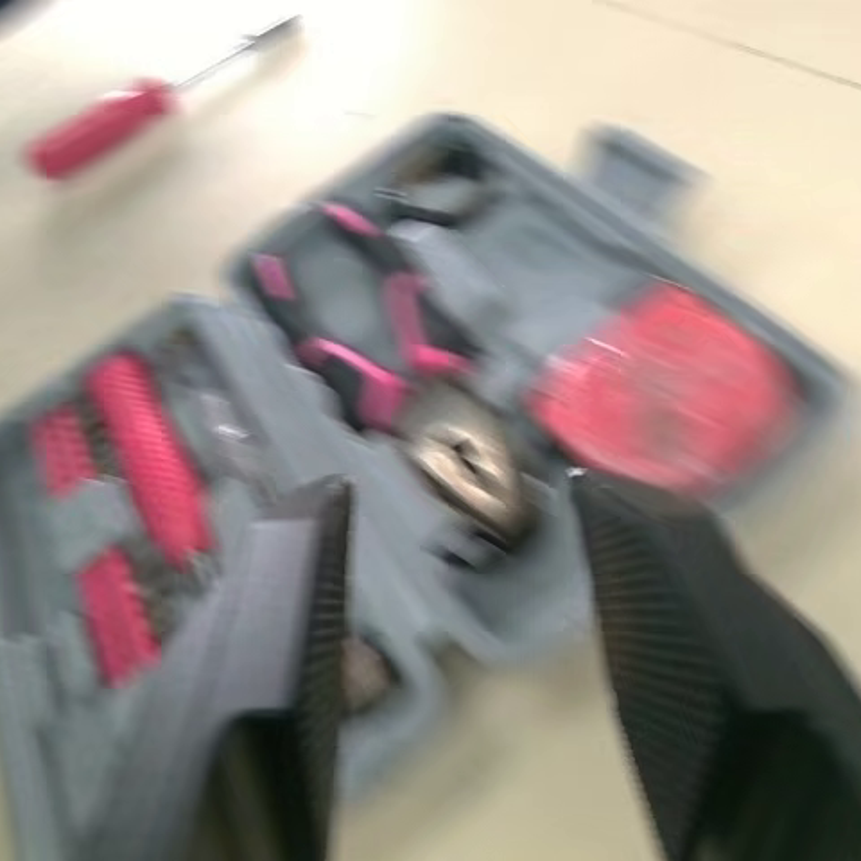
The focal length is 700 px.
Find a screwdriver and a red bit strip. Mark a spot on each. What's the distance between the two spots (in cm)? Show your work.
Screwdriver: pixel (126, 112), depth ≈ 39.5 cm
Red bit strip: pixel (149, 452), depth ≈ 24.2 cm
Difference across the image ≈ 20.1 cm
Depth difference = 39.5 − 24.2 = 15.3 cm
Total distance = √(difference across the image² + depth difference²) = √(20.1² + 15.3²) = 25.3 cm
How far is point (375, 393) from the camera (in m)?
0.22
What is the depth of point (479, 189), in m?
0.27
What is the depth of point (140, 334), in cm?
27.5
